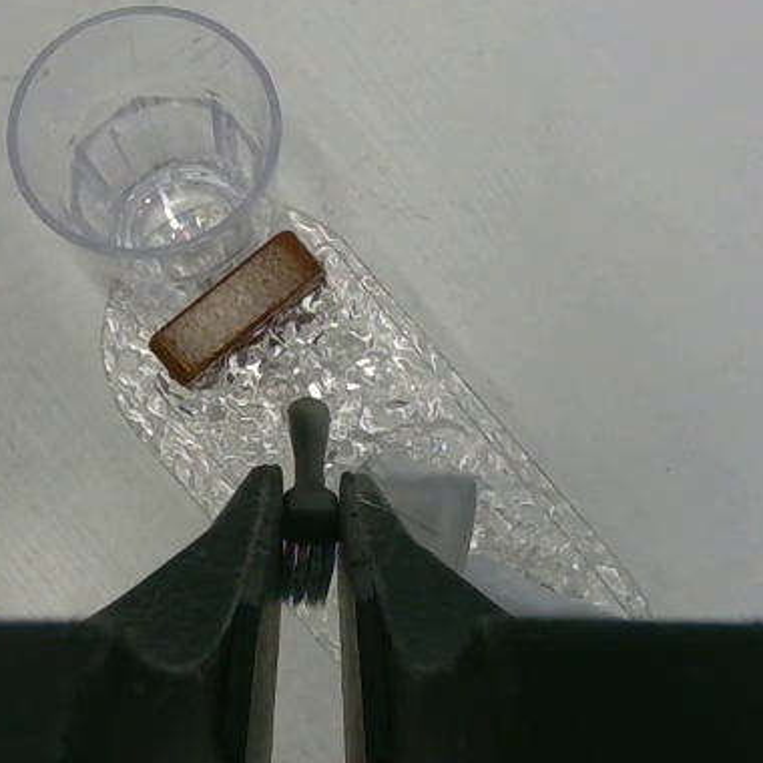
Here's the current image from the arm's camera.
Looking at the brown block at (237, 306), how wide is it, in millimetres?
Probably around 20 millimetres.
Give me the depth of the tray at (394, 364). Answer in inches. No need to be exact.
Its depth is about 13 inches.
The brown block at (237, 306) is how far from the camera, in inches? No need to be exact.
Depth: 10 inches.
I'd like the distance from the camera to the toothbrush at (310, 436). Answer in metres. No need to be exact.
The depth is 0.14 metres.
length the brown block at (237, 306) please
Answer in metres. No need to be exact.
Approximately 0.06 metres.
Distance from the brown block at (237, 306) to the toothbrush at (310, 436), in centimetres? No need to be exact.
The distance is about 12 centimetres.
